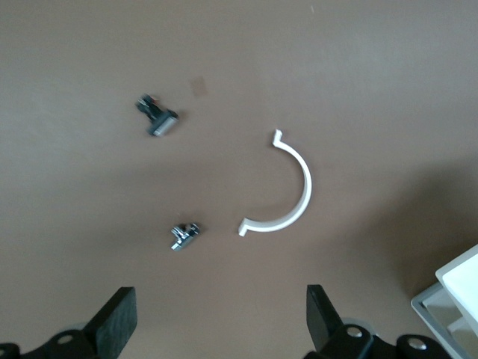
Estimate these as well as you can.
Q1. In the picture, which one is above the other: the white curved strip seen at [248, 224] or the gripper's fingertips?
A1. the white curved strip seen at [248, 224]

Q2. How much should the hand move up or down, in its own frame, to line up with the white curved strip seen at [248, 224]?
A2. down 4.2 cm

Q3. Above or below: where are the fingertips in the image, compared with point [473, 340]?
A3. above

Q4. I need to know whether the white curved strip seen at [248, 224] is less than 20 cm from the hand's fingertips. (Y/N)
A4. N

